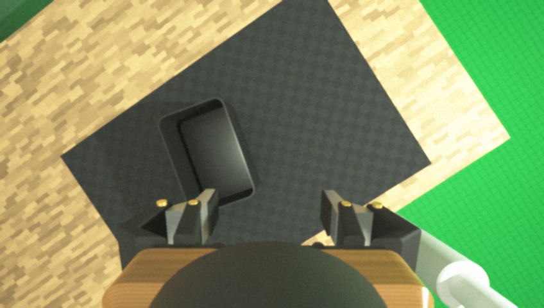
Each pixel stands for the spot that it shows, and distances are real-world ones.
Report the point-to-point distance between the spot at pixel (64,149) and the spot at pixel (368,21).

61.2 centimetres

Need depth of the spot at pixel (480,235) from the camera.

106.3 centimetres

What is the true 3D distance from the spot at pixel (174,46) to the spot at pixel (197,59)?

5.0 centimetres

In the actual world, the spot at pixel (480,235) is how far from the spot at pixel (495,67)?

69.9 centimetres

From the camera's point of view, is the spot at pixel (495,67) or the spot at pixel (368,21) farther away?

the spot at pixel (495,67)

what depth is the spot at pixel (197,59) at

45.8 centimetres

I'd like the distance from the camera to the spot at pixel (64,149).

47.9 centimetres

